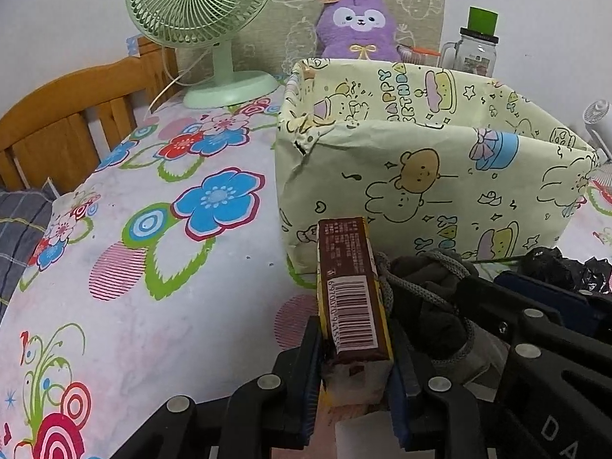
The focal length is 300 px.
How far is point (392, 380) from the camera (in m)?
0.084
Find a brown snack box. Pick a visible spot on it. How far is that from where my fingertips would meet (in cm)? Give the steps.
Where the fingertips would meet: at (349, 326), depth ≈ 13.1 cm
Brown snack box: at (359, 357), depth ≈ 8.4 cm
Forward = object depth - fingertip depth = 8.4 - 13.1 = -4.7 cm
Right of the fingertips ≈ 0.3 cm
Down from the fingertips ≈ -0.3 cm
Straight-line distance = √(forward² + right² + down²) = √((-4.7)² + 0.3² + (-0.3)²) = 4.7 cm
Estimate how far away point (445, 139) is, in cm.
12.0
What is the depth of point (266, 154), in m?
0.288
